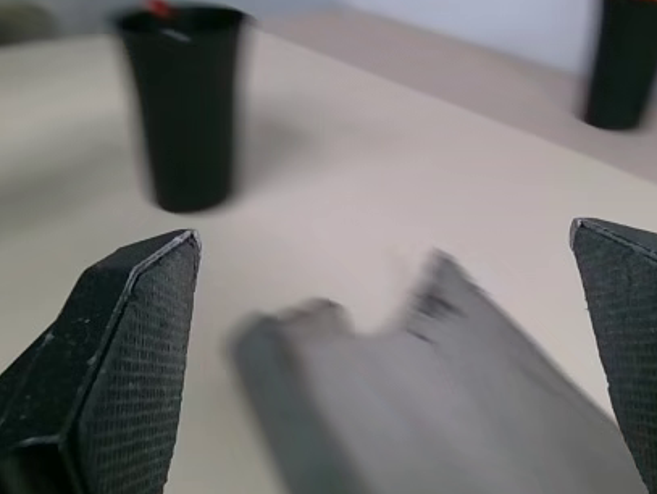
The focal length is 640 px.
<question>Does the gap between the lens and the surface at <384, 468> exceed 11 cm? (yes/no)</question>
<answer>yes</answer>
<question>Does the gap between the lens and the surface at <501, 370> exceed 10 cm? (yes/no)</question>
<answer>yes</answer>
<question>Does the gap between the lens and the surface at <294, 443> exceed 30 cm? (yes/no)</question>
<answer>no</answer>
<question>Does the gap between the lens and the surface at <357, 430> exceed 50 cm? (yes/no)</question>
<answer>no</answer>
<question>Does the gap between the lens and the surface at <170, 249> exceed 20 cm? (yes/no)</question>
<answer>no</answer>
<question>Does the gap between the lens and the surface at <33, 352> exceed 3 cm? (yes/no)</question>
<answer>yes</answer>
